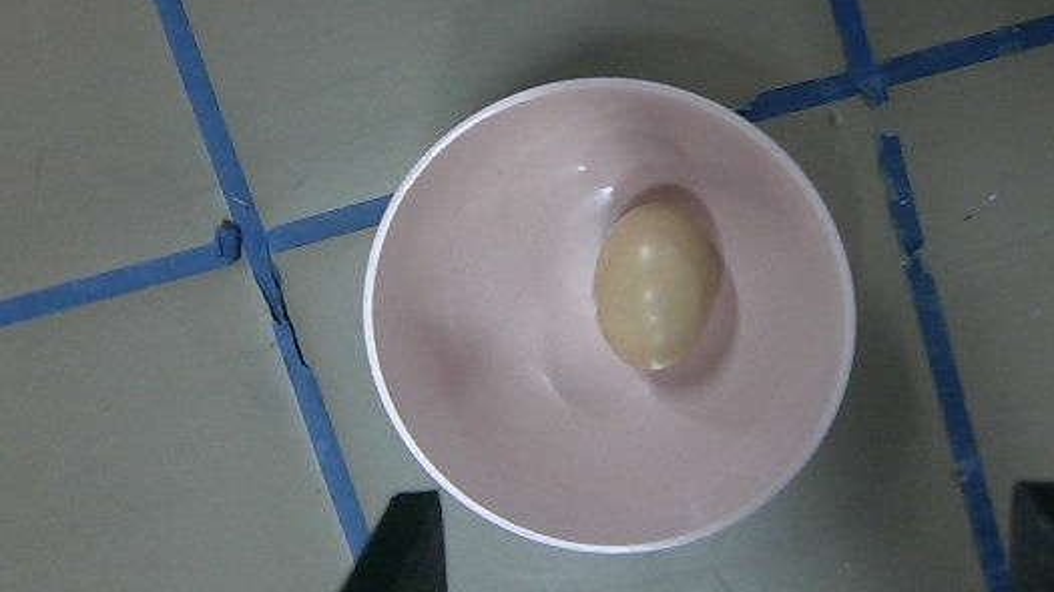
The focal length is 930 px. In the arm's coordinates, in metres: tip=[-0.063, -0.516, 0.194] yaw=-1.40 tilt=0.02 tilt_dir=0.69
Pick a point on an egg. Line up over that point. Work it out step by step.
Egg: pixel (657, 273)
Spot straight below the gripper: (692, 304)
Gap right in the picture ~ -0.011 m
Gap up in the picture ~ 0.011 m
Picture right, in the arm's axes = (cos(yaw), sin(yaw)) = (cos(-1.40), sin(-1.40)) = (0.170, -0.985)
Picture up, in the arm's axes = (-sin(yaw), cos(yaw)) = (0.985, 0.170)
Move = gap right * picture right + gap up * picture up = -0.011 * (0.170, -0.985) + 0.011 * (0.985, 0.170) = (0.009, 0.013) m
Target = tip + move = (-0.063, -0.516) + (0.009, 0.013) = (-0.054, -0.503) m
Length of the move = sqrt(0.009**2 + 0.013**2) = 0.016 m
Lined up before moving (within 0.02 m)? 0.016 < 0.02, so yes
